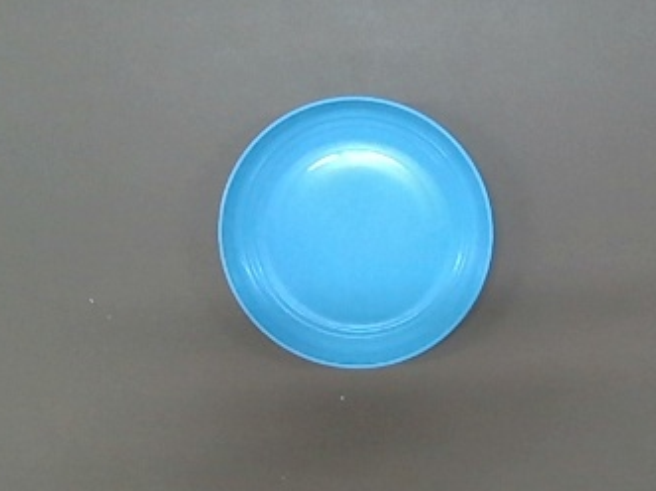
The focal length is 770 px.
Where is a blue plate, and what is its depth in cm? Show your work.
Position in the image: (357, 208)
Edge pixels: (218, 232), (492, 232)
Size in pixels = 492 - 218 = 274 px
True size ≈ 19.8 cm
Distance = focal length * true size / size in pixels = 770 * 19.8 / 274 = 55.6 cm
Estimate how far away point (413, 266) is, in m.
0.572
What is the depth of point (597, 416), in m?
0.595
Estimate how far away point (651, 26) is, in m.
0.553
